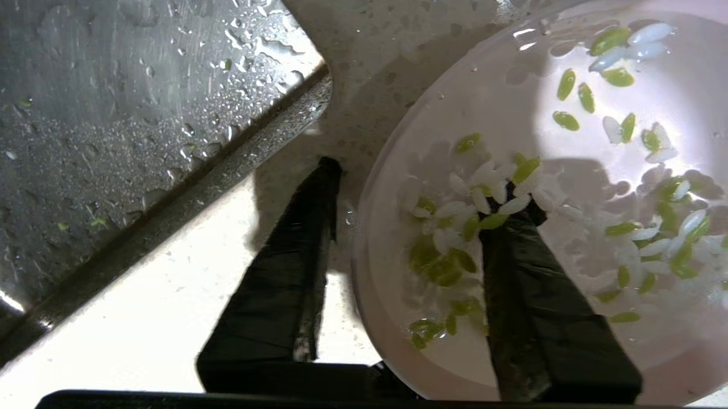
Determine whether the surface at 161,280 is positioned farther from the camera than the surface at 30,364. (yes/no)
Answer:
no
How far are the surface at 30,364 and the surface at 181,303 from each other in cm?
Answer:
approx. 9.1cm
How far is the surface at 126,308 from me, looking through this camera in cm?
Answer:
approx. 14.8cm
From where this photo was taken, how far away is the surface at 92,336 in cm?
Answer:
approx. 15.6cm
What's the depth of the surface at 102,325 in this frame in cm?
Answer:
approx. 15.5cm
So how far away from us is the surface at 181,303 in this picture in cm?
Answer:
approx. 14.5cm
